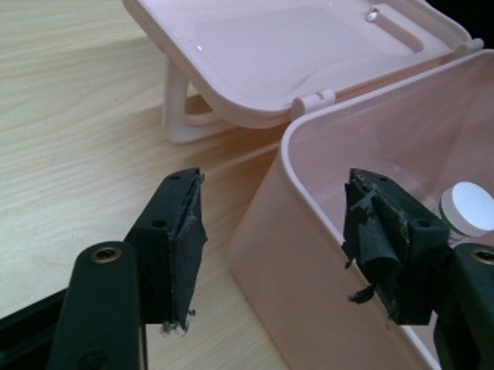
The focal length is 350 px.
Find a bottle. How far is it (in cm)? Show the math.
Location: (469, 211)
Endpoints: (457, 185), (479, 236)
Span in pixels = sqrt((479 - 457)^2 + (236 - 185)^2) = 56 px
Real span: about 3.9 cm
Depth = focal length * real span / span in pixels = 350 * 3.9 / 56 = 24.4 cm
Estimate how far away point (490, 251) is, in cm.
6.9
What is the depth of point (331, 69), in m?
0.213
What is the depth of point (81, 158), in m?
0.252
